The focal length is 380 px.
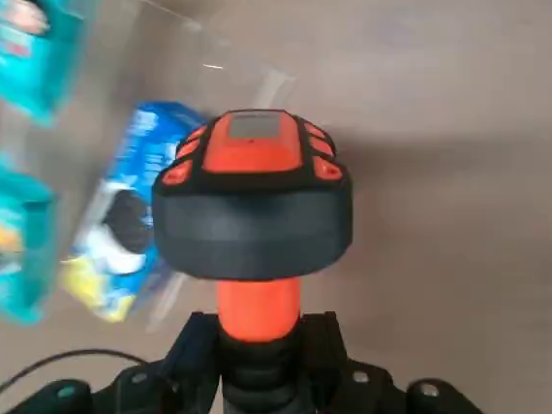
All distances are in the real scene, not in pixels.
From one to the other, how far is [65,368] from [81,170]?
276 millimetres

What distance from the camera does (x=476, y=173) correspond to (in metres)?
0.292

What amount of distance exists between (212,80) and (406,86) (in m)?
0.163

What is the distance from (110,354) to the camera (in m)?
0.459

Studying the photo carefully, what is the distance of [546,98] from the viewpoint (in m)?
0.265

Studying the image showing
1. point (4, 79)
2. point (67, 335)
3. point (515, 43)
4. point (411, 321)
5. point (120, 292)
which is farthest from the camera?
point (67, 335)

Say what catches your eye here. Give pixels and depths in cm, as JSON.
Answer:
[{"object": "scanner", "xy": [254, 211], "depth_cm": 8.5}]

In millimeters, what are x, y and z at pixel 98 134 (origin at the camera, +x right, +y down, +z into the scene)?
(-176, -72, 376)

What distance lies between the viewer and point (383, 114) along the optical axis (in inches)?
11.78

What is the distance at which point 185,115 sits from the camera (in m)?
0.285

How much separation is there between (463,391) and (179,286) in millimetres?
299

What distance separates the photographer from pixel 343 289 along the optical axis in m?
0.350

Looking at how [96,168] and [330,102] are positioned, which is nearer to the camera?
[330,102]

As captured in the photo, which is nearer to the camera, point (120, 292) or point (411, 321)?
point (120, 292)

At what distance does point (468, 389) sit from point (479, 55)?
11.60 inches

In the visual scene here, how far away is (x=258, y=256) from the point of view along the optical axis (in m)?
0.087

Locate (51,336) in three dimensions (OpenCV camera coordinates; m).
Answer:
(-0.284, 0.165, 0.479)

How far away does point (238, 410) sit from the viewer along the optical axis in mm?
123
